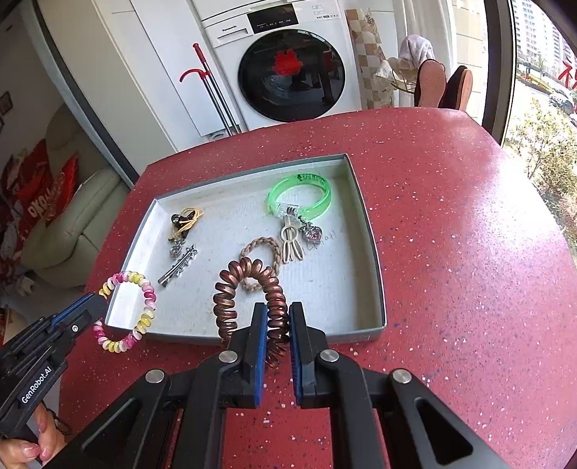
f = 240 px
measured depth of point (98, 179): 863 mm
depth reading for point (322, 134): 384 mm
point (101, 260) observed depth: 341 mm
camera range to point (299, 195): 296 mm
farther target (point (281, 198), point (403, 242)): point (281, 198)
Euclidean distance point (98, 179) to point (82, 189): 99 mm
